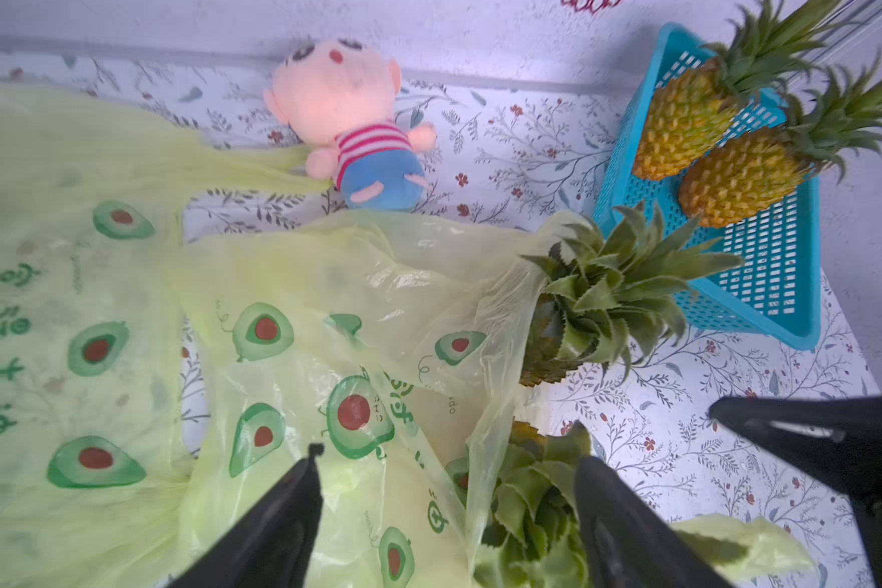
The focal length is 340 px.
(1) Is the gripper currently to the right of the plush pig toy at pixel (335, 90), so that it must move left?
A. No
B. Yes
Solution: B
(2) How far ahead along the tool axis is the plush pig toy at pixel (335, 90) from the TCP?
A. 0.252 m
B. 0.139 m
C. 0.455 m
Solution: A
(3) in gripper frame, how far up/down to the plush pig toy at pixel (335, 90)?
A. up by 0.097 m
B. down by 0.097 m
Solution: A
